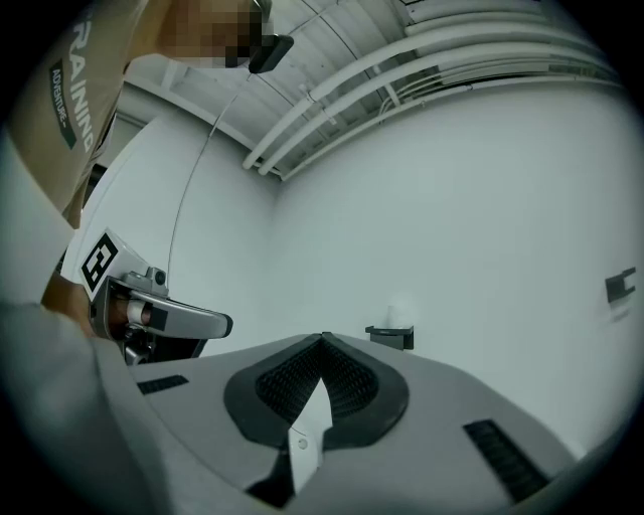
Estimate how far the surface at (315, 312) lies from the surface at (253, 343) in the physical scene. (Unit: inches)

Roughly 26.1 in.

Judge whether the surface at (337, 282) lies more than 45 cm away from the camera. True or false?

true

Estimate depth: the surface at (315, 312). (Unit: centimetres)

86.0 cm, roughly.

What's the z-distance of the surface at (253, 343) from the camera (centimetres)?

Its depth is about 105.8 cm.

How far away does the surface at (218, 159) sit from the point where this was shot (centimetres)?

Estimated at 117.9 cm.

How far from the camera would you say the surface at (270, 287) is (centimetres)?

Looks like 122.0 cm.

